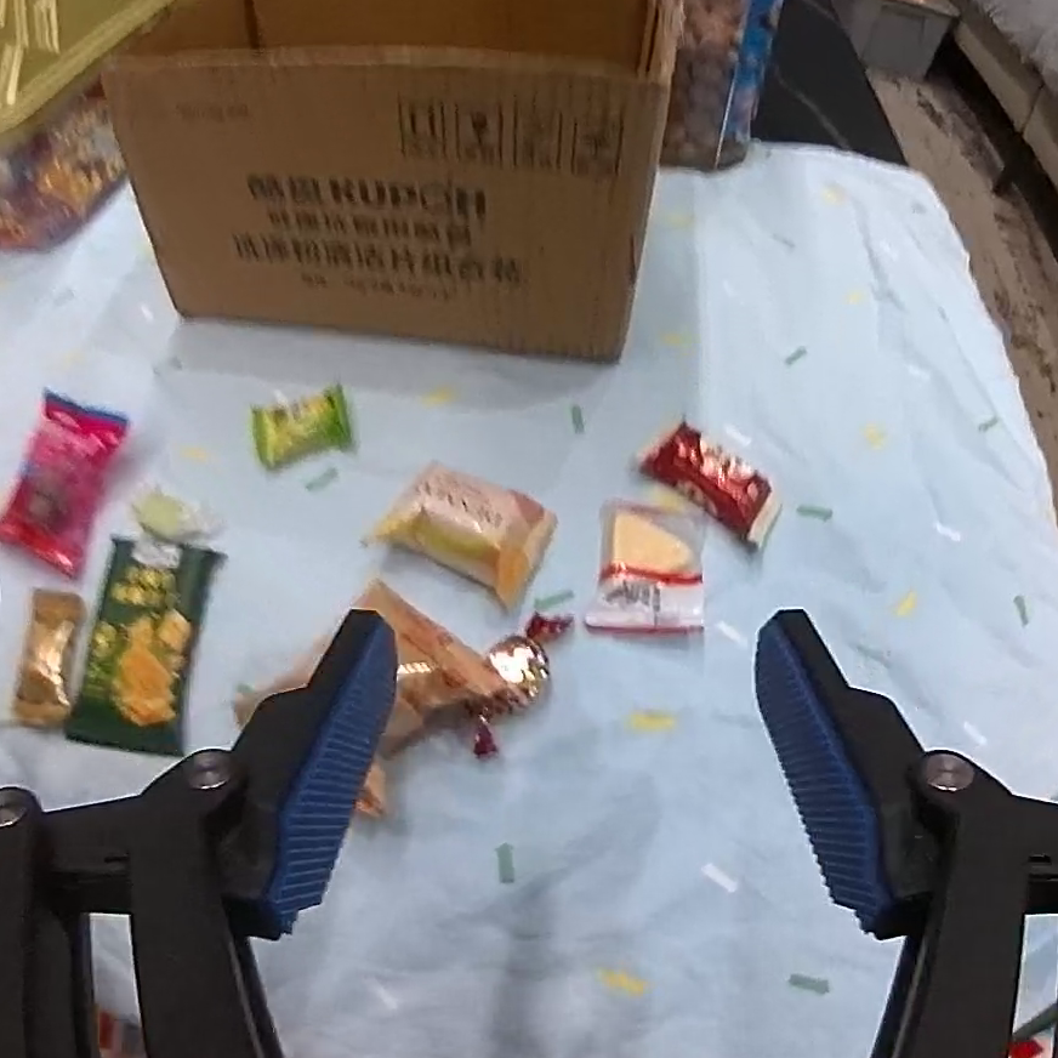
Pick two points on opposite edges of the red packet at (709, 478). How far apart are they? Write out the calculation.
Physical span ≈ 5.8 cm
Opposite edges: (658, 441), (771, 523)
Span in the image = sqrt((771 - 658)^2 + (523 - 441)^2) = 140 px
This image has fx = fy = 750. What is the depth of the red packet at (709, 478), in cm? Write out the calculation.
Depth = focal length * physical span / span in the image = 750 * 5.8 / 140 = 31.1 cm
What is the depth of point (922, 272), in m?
0.413
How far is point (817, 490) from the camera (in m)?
0.314
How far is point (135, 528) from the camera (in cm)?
27.8
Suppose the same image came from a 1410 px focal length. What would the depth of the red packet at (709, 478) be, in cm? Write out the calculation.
Depth = focal length * physical span / span in the image = 1410 * 5.8 / 140 = 58.4 cm
